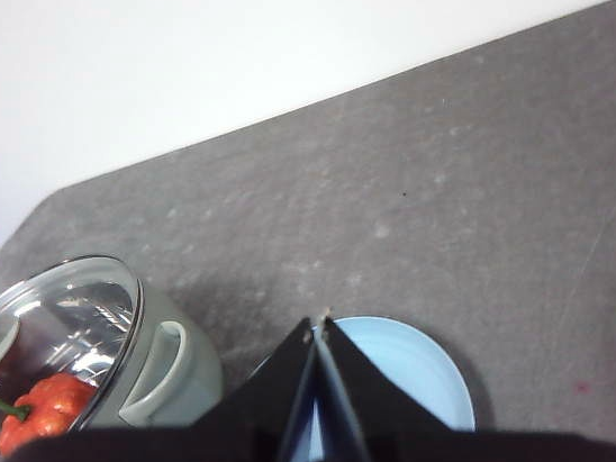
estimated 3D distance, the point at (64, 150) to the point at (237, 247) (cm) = 55
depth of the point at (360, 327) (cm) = 42
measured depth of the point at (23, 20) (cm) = 80
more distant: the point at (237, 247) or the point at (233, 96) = point at (233, 96)
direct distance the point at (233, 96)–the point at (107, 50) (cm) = 21
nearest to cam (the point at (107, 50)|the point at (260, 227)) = point at (260, 227)
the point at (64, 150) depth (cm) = 98
